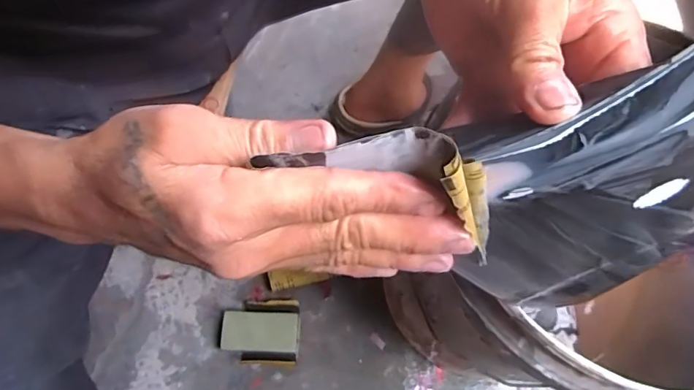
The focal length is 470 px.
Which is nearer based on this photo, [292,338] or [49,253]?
[49,253]

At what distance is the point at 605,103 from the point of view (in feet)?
0.590

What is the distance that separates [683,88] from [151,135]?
201 millimetres

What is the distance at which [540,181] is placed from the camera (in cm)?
18.6

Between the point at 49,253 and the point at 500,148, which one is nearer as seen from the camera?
the point at 500,148

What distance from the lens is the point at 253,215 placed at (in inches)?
6.89

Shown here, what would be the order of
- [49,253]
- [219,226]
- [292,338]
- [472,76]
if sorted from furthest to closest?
[292,338], [49,253], [472,76], [219,226]

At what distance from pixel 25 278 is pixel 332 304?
415mm

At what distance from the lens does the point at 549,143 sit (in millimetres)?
185

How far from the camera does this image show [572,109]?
0.182 meters

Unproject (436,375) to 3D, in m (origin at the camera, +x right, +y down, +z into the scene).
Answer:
(0.121, 0.243, 0.628)

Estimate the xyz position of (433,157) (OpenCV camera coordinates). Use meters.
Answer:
(0.034, -0.015, 0.183)

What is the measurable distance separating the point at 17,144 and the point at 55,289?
6.27 inches

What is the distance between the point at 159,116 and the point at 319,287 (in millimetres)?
520

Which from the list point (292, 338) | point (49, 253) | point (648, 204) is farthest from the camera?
point (292, 338)

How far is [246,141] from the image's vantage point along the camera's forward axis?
185 mm

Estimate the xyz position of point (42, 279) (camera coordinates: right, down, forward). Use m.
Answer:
(-0.208, 0.058, 0.318)

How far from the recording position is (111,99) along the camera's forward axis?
37.9 centimetres

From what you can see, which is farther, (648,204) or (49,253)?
(49,253)

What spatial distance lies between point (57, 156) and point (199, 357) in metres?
0.481

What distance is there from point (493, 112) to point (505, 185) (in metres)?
0.052

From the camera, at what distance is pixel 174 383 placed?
602 mm

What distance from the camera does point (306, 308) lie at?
645mm
